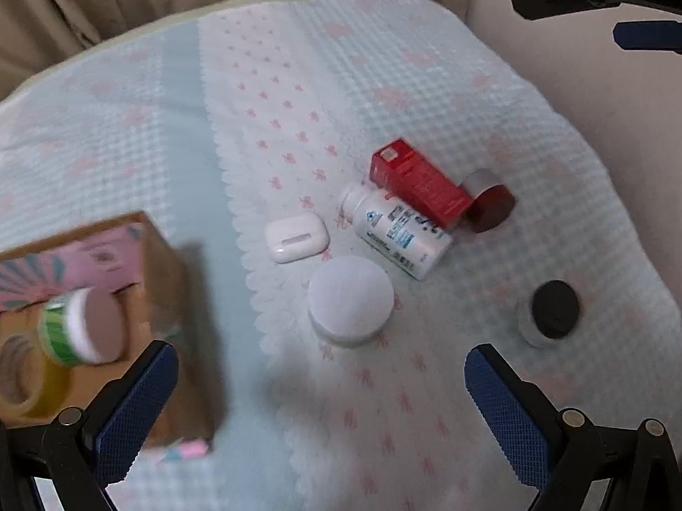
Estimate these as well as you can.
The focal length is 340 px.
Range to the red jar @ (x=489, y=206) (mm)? It's 290 mm away.
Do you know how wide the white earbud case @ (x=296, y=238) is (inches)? The white earbud case @ (x=296, y=238): about 2.2 in.
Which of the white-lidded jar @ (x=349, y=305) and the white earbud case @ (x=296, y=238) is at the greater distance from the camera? It would be the white earbud case.
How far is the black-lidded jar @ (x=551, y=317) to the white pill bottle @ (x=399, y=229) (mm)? About 148 mm.
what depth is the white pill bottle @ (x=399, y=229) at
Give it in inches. The depth is 10.8 in.
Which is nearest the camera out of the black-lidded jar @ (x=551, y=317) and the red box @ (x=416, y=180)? The black-lidded jar.
